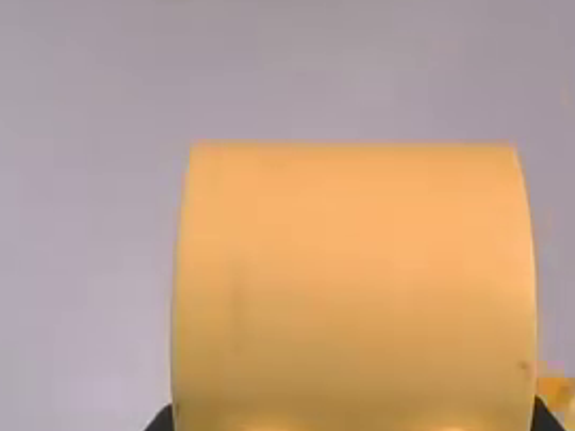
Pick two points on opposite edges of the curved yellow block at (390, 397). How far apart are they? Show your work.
Real size ≈ 3.4 cm
Edge pixels: (173, 397), (533, 397)
Apparent size = 533 - 173 = 360 px
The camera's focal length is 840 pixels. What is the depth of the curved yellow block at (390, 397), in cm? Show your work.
Depth = focal length × real size / apparent size = 840 × 3.4 / 360 = 7.9 cm
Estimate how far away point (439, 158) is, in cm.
9.1
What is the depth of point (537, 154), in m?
0.357
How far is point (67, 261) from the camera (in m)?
0.263
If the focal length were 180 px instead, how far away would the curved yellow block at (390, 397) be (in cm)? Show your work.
Depth = focal length × real size / apparent size = 180 × 3.4 / 360 = 1.7 cm
